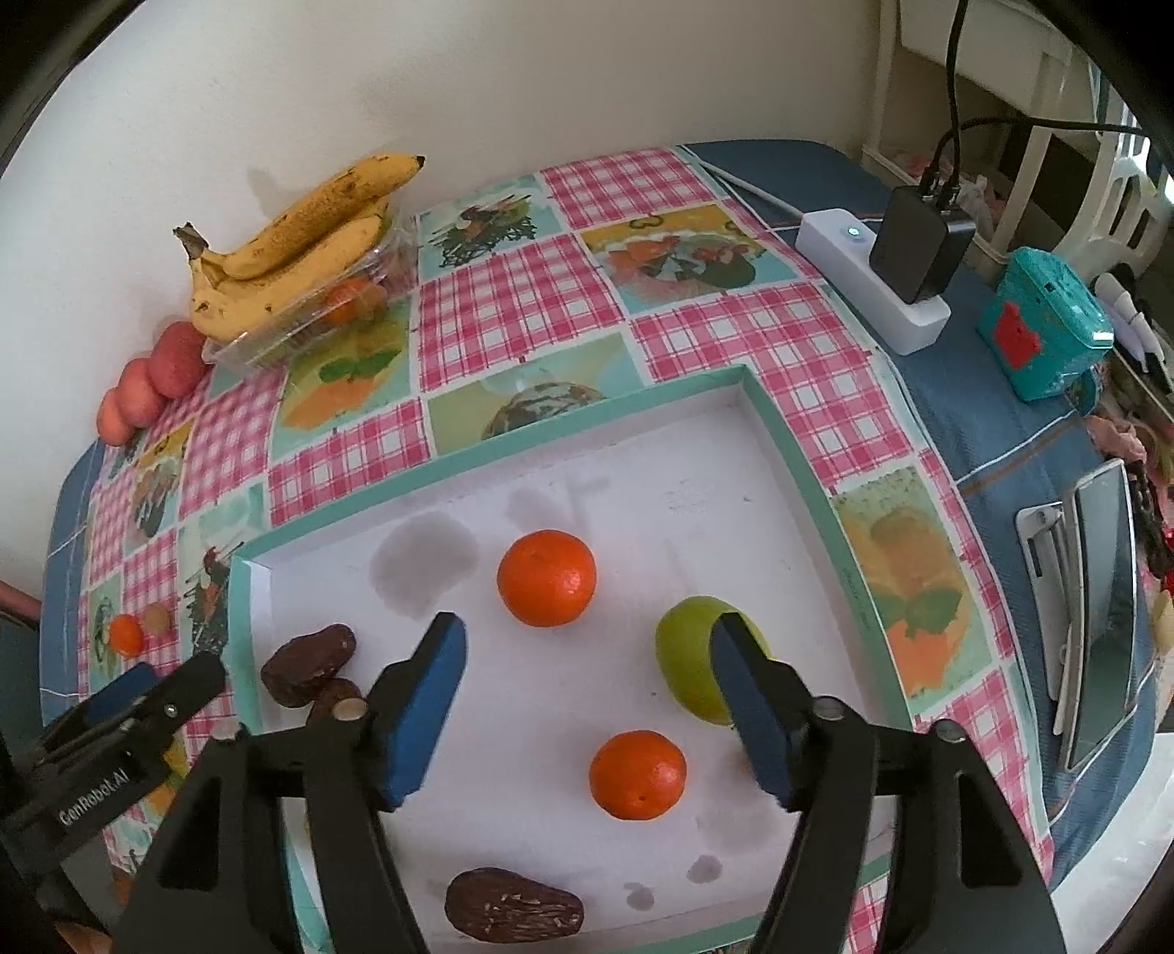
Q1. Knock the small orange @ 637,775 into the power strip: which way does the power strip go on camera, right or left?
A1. right

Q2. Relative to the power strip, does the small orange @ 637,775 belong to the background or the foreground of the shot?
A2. the foreground

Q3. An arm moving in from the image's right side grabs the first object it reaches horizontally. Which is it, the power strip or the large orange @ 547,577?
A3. the power strip

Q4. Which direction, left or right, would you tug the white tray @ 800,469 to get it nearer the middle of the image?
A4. left

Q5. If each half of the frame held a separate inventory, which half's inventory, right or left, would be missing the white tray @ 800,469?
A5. left

